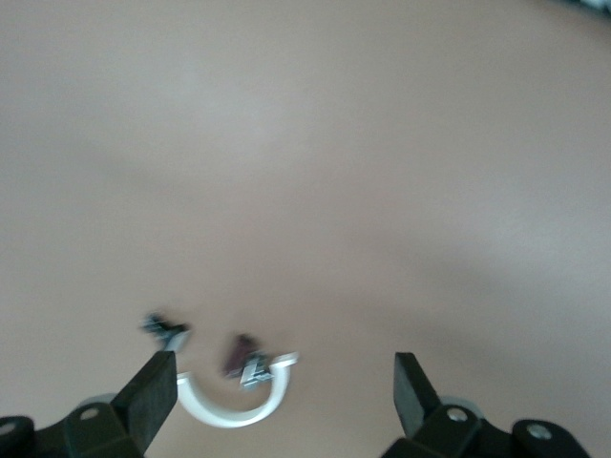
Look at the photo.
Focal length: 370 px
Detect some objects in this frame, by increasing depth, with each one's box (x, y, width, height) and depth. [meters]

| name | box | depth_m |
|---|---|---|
| small black metal part | [141, 313, 49, 39] | 0.540 |
| white curved plastic handle | [178, 353, 121, 75] | 0.565 |

